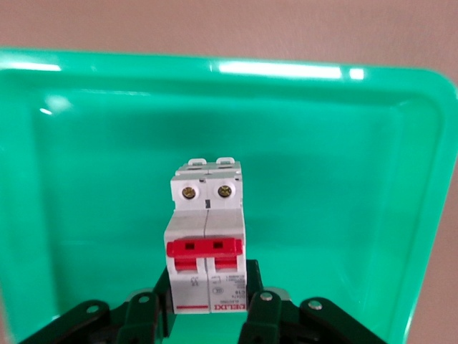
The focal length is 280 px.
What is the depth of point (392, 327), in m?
0.22
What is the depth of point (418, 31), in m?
0.19
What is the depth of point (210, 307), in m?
0.13
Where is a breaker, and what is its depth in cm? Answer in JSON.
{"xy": [204, 236], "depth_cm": 12.9}
